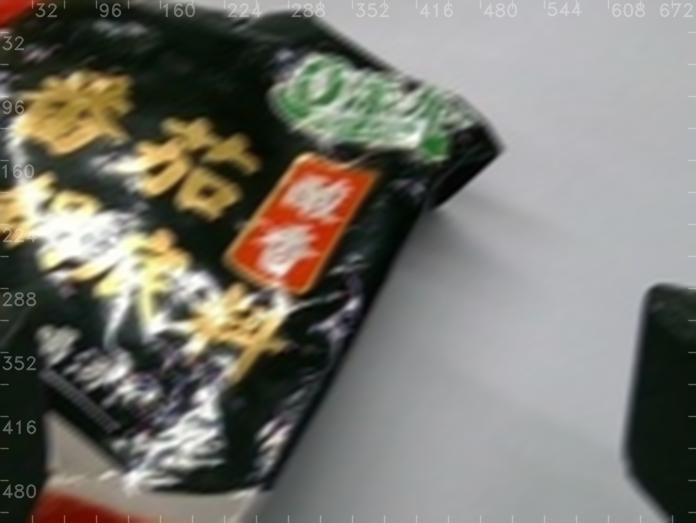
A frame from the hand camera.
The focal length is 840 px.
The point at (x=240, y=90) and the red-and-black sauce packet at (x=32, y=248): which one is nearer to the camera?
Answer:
the red-and-black sauce packet at (x=32, y=248)
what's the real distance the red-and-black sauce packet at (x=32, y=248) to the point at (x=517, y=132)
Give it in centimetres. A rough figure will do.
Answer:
around 13 cm
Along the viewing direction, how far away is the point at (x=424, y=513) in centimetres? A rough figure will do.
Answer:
around 15 cm
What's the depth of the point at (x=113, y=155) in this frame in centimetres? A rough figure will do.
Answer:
around 15 cm
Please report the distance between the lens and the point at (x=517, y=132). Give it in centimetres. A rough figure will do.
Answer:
around 22 cm
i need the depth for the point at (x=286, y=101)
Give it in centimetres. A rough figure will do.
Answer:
around 17 cm
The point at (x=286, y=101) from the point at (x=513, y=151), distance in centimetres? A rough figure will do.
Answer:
around 7 cm
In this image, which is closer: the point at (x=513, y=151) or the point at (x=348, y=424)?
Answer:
the point at (x=348, y=424)
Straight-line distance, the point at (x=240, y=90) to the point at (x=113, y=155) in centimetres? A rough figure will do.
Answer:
around 3 cm
